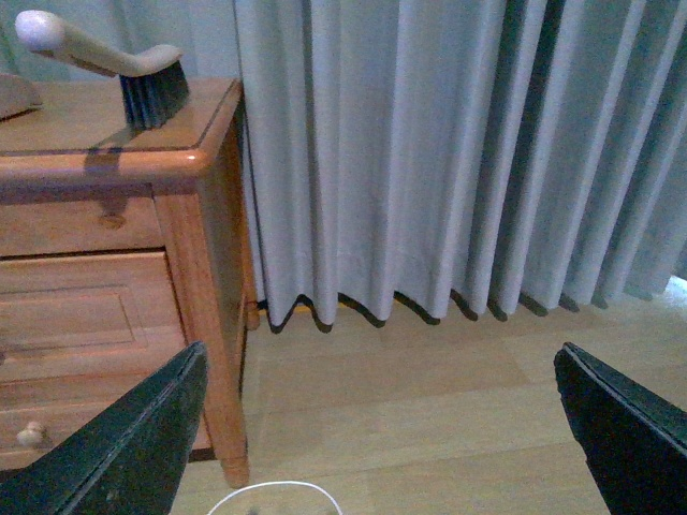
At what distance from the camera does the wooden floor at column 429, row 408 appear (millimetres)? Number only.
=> 788
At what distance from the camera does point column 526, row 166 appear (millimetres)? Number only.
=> 777
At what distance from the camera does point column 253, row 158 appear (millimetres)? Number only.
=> 729
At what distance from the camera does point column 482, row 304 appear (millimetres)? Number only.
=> 940
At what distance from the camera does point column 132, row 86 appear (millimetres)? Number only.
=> 439
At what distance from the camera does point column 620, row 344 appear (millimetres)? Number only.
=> 928
